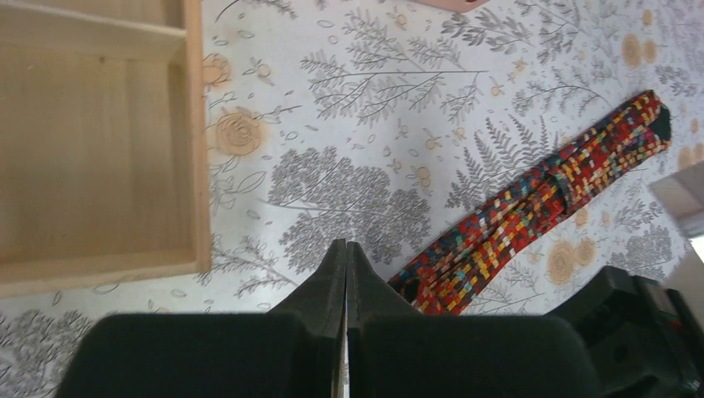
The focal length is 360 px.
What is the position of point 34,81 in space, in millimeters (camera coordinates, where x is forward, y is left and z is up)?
(172, 156, 59)

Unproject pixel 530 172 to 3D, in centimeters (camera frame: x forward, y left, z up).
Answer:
(33.6, -16.7, 2.9)

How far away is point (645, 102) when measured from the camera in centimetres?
40.5

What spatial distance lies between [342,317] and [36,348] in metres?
0.19

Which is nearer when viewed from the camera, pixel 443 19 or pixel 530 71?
pixel 443 19

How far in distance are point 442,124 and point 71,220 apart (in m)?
0.25

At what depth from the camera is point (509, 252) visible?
1.005ft

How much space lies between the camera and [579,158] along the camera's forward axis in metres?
0.35

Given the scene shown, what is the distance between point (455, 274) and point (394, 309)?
8.79 inches

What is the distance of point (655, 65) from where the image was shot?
0.43 metres

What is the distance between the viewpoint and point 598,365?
14.4 cm

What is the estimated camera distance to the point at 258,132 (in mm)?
224

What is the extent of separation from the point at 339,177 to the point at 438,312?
13.3 cm

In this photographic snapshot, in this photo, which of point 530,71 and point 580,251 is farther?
point 580,251

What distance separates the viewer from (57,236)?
17.8 cm

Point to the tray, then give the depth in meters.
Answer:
(100,149), 0.185 meters

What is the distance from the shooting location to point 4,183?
0.553ft

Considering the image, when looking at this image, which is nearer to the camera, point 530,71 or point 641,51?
point 530,71
